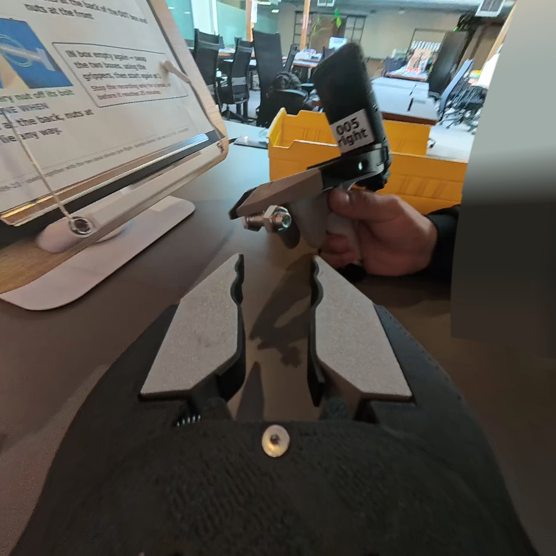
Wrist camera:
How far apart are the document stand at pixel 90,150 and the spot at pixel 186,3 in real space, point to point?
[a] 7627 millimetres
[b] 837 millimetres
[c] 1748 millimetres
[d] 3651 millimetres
a
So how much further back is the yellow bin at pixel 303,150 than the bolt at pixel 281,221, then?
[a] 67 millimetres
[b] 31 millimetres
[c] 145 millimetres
c
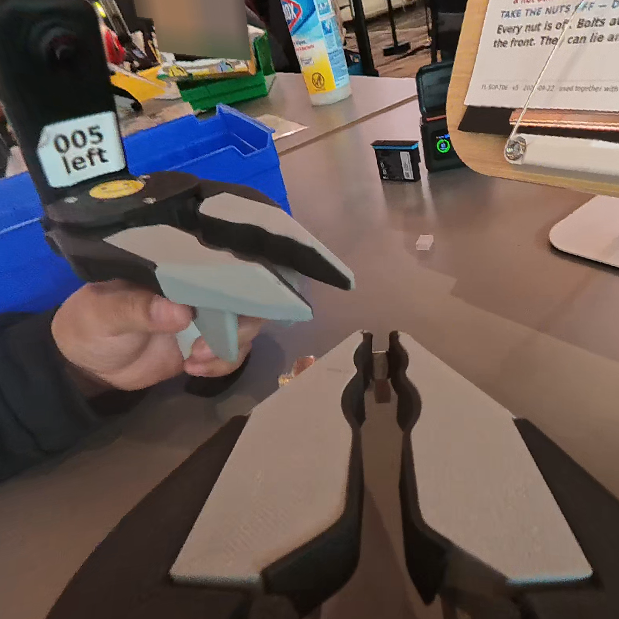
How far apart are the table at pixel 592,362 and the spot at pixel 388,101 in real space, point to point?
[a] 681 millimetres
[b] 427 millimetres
a
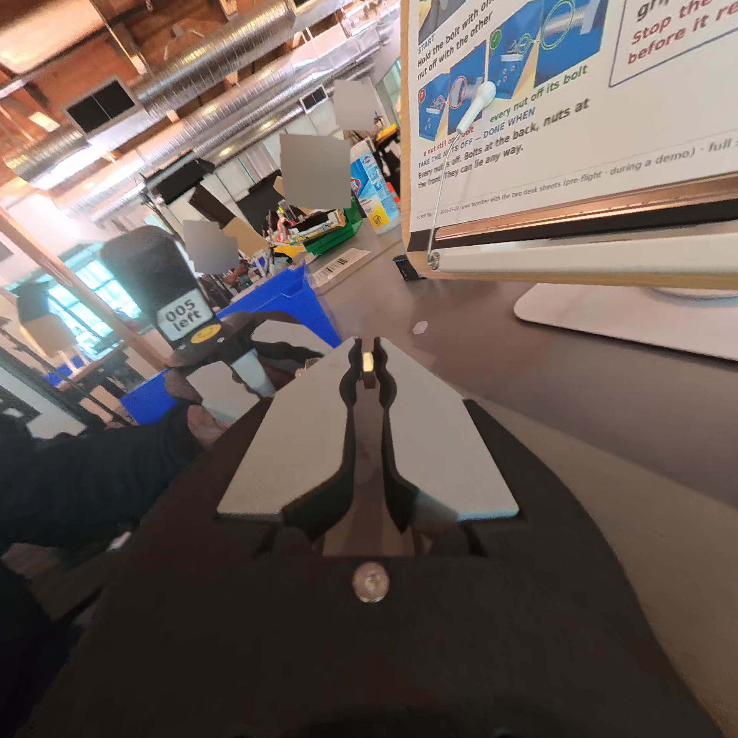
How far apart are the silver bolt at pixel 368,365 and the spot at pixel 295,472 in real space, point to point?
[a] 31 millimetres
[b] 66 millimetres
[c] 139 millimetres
b
